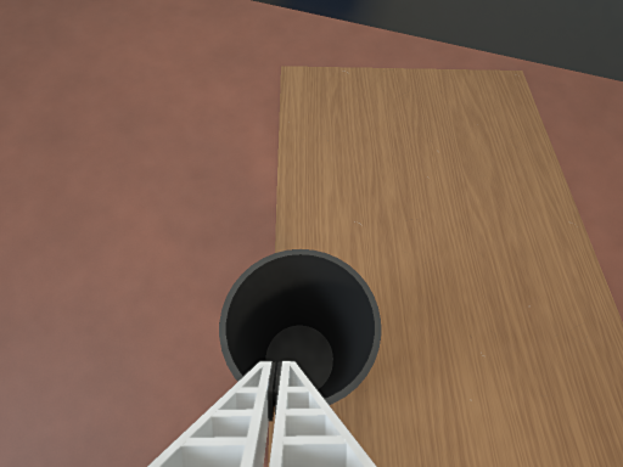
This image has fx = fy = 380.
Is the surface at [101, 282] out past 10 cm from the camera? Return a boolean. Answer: true
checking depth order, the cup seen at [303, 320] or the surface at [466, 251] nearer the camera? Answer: the cup seen at [303, 320]
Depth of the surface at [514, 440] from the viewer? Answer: 24.4 cm
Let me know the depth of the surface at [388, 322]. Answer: 27.7 cm
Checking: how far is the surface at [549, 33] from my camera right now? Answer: 183.0 cm
